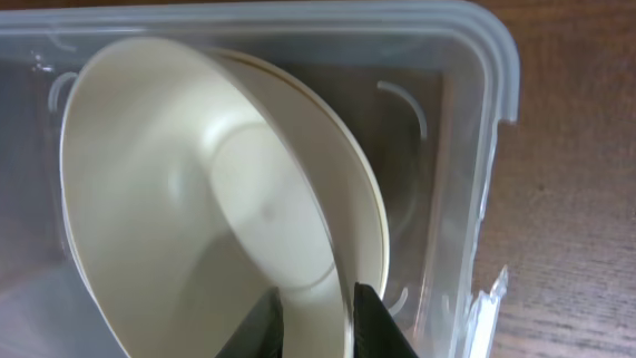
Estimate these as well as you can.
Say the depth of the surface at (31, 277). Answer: About 12.9 in.
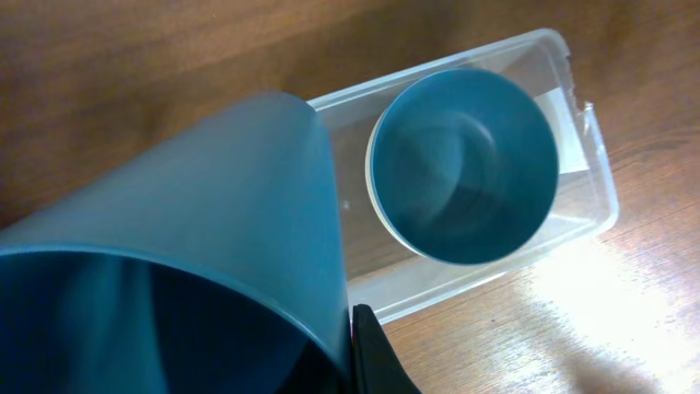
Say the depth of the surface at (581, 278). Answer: About 16.2 in.
